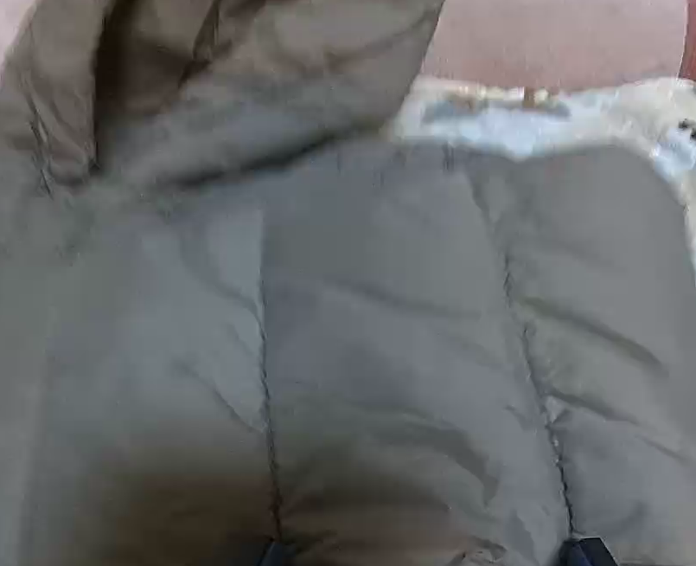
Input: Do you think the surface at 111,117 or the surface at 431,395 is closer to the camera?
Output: the surface at 431,395
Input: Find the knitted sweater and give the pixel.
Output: not in view
